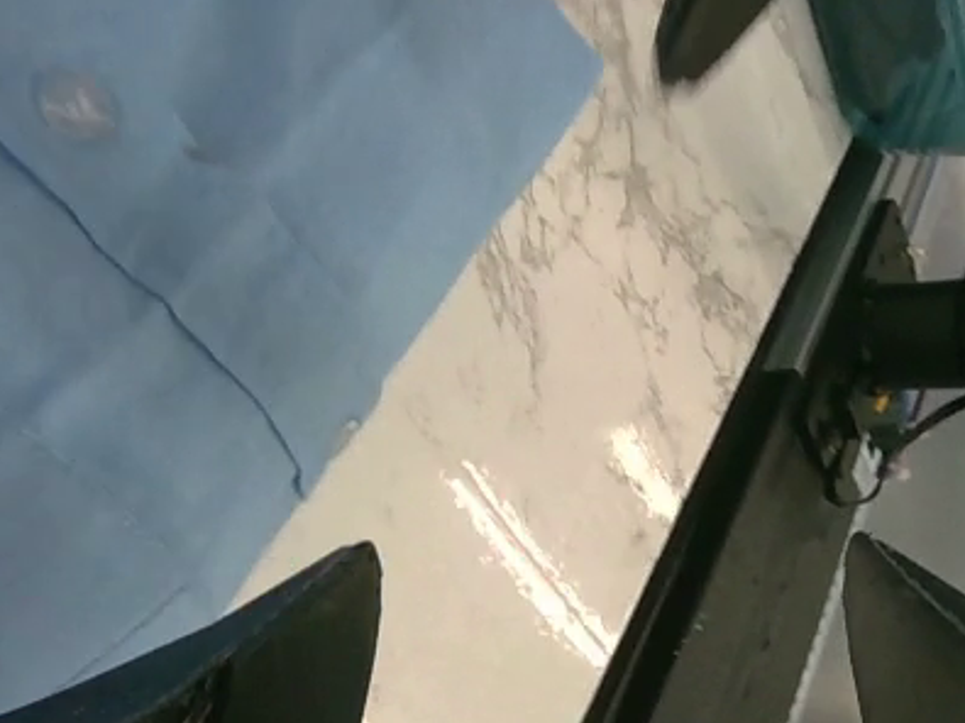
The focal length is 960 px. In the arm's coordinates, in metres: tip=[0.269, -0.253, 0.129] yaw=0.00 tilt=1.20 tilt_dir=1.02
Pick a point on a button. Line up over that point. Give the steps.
Button: at (79, 108)
Where the gripper would land: (179, 536)
Offset right in the image ≈ -0.027 m
Offset up in the image ≈ 0.093 m
Image right, in the arm's axes = (cos(yaw), sin(yaw)) = (cos(0.00), sin(0.00)) = (1.000, 0.000)
Image up, in the arm's axes = (-sin(yaw), cos(yaw)) = (0.000, 1.000)
Move = offset right × image right + offset up × image up = -0.027 × (1.000, 0.000) + 0.093 × (0.000, 1.000) = (-0.027, 0.093) m
New position = tip + move = (0.269, -0.253) + (-0.027, 0.093) = (0.242, -0.160) m
Length of the move = √((-0.027)² + 0.093²) = 0.097 m
Lined up before moving (within 0.02 m)? 0.097 ≥ 0.02, so no
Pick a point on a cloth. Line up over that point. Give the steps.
Cloth: at (182, 123)
Where the gripper would land: (179, 536)
Offset right in the image ≈ -0.003 m
Offset up in the image ≈ 0.097 m
Image right, in the arm's axes = (cos(yaw), sin(yaw)) = (cos(0.00), sin(0.00)) = (1.000, 0.000)
Image up, in the arm's axes = (-sin(yaw), cos(yaw)) = (0.000, 1.000)
Move = offset right × image right + offset up × image up = -0.003 × (1.000, 0.000) + 0.097 × (0.000, 1.000) = (-0.003, 0.097) m
New position = tip + move = (0.269, -0.253) + (-0.003, 0.097) = (0.266, -0.156) m
Length of the move = √((-0.003)² + 0.097²) = 0.097 m
Lined up before moving (within 0.02 m)? 0.097 ≥ 0.02, so no
